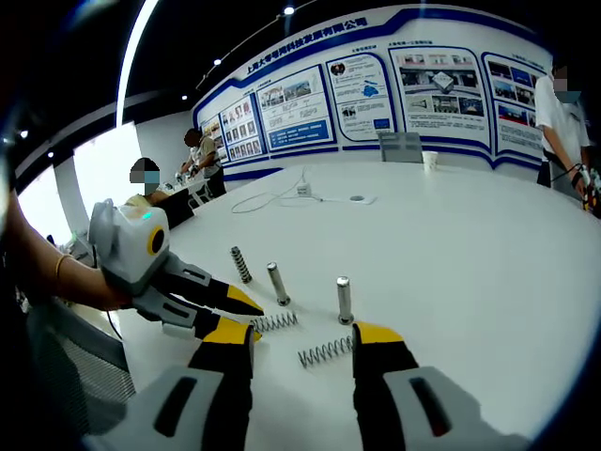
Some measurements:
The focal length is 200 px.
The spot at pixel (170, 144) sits 11.6 ft from the camera.
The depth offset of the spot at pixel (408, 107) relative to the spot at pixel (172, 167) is -7.2 ft.
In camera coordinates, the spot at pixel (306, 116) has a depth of 7.4 ft.
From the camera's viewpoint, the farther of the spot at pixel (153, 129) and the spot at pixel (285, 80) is the spot at pixel (153, 129).
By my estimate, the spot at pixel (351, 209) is 1.5 ft from the camera.
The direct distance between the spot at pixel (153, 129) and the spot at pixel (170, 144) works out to 2.0 ft.
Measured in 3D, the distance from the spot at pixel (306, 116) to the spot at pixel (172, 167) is 11.3 ft.
